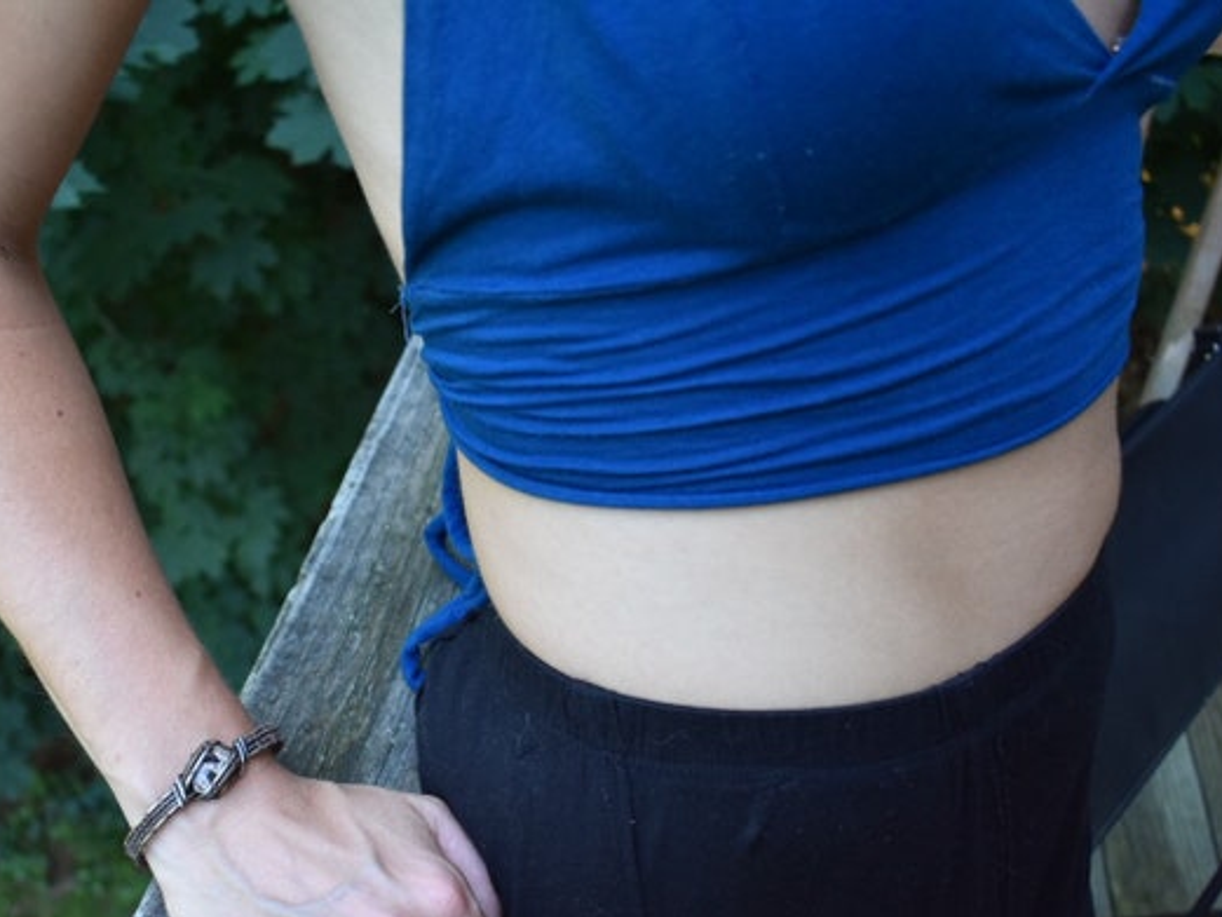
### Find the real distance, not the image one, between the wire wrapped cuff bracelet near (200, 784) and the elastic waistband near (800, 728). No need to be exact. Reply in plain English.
The Euclidean distance from the wire wrapped cuff bracelet near (200, 784) to the elastic waistband near (800, 728) measures 22 centimetres.

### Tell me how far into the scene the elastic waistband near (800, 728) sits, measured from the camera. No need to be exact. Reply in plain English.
In camera coordinates, the elastic waistband near (800, 728) has a depth of 80 centimetres.

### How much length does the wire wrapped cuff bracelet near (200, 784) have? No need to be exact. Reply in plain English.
A ruler laid along the wire wrapped cuff bracelet near (200, 784) would read about 7 centimetres.

